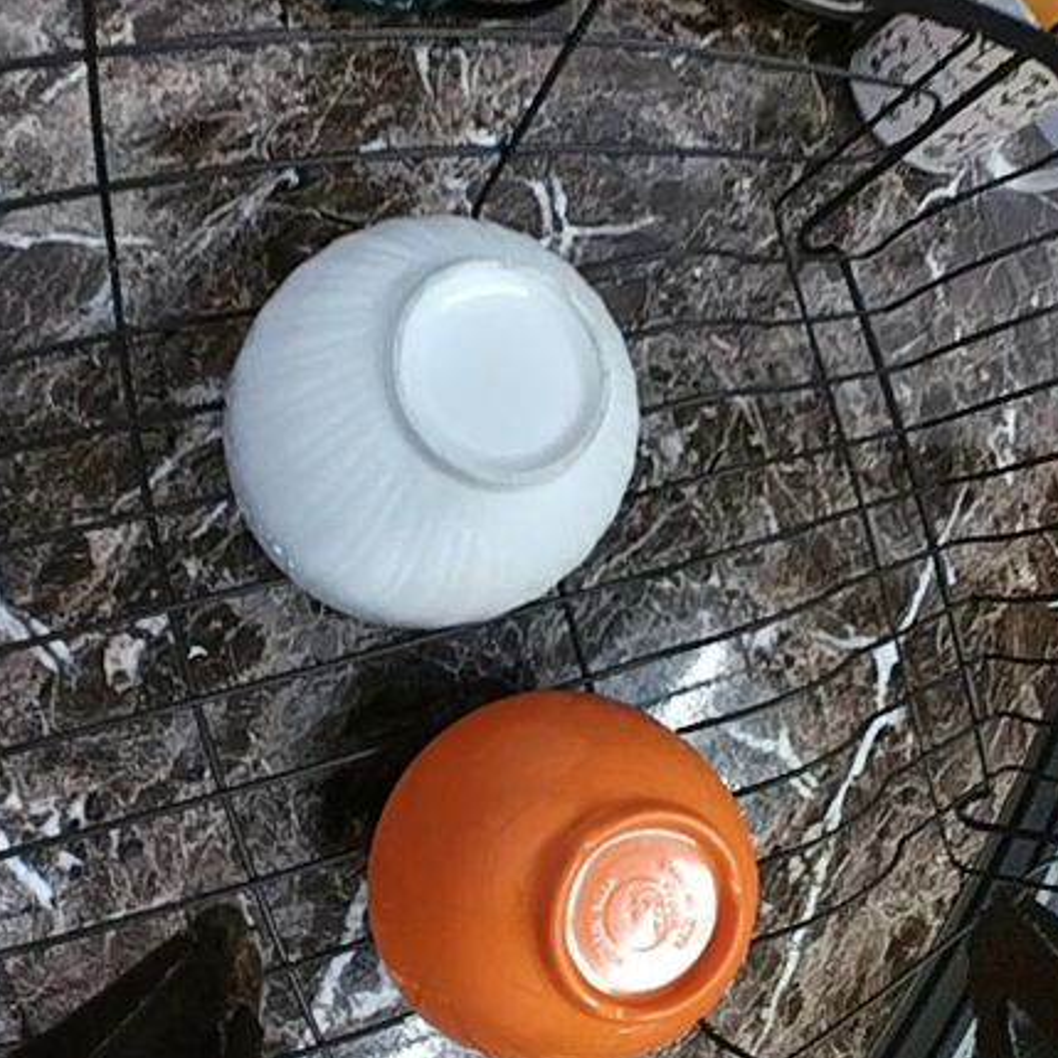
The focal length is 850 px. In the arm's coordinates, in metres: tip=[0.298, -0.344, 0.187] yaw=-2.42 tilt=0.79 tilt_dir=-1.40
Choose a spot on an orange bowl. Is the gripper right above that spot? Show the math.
Orange bowl: at (561, 874)
Going straight down, the gripper lands at: (378, 818)
Gap right in the picture ≈ 0.032 m
Gap up in the picture ≈ -0.009 m
Picture right, in the arm's axes = (cos(yaw), sin(yaw)) = (cos(-2.42), sin(-2.42)) = (-0.751, -0.661)
Picture up, in the arm's axes = (-sin(yaw), cos(yaw)) = (0.661, -0.751)
Move = gap right × picture right + gap up × picture up = 0.032 × (-0.751, -0.661) + (-0.009) × (0.661, -0.751) = (-0.030, -0.014) m
New position = tip + move = (0.298, -0.344) + (-0.030, -0.014) = (0.268, -0.358) m
Length of the move = √((-0.030)² + (-0.014)²) = 0.033 m
Lined up (within 0.02 m)? 0.033 ≥ 0.02, so no
